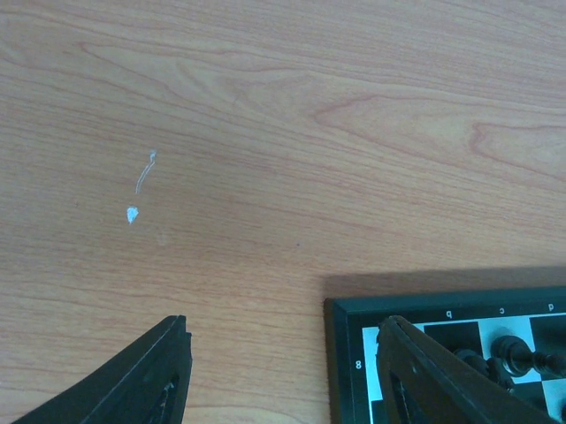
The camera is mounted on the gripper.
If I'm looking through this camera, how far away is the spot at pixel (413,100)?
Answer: 223 millimeters
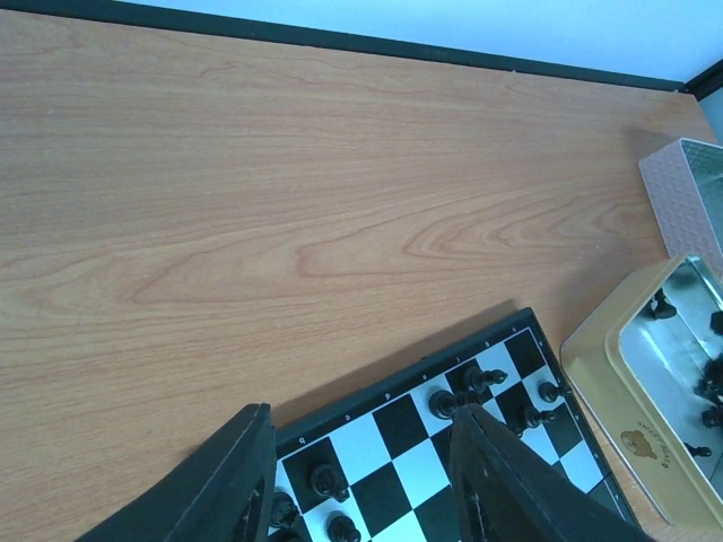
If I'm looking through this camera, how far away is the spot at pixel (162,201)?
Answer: 289 millimeters
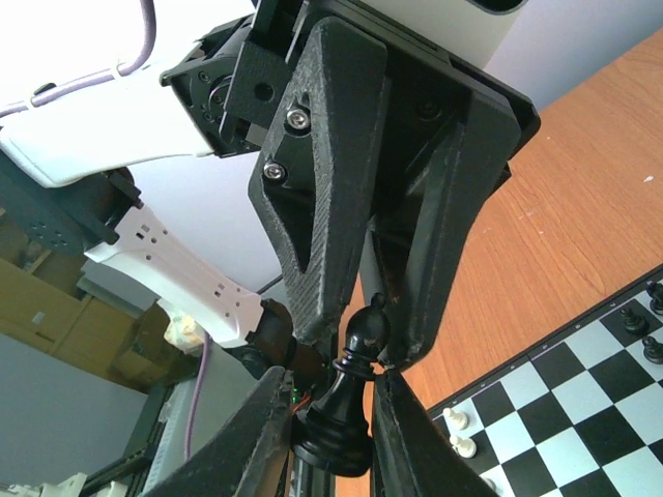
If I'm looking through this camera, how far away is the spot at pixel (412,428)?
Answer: 65 millimeters
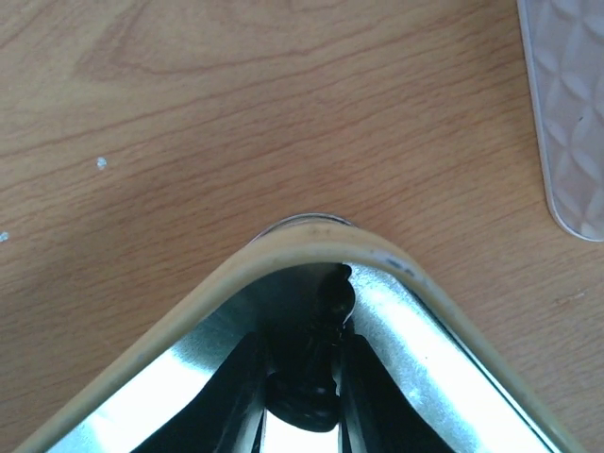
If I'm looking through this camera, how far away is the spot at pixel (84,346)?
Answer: 103 millimeters
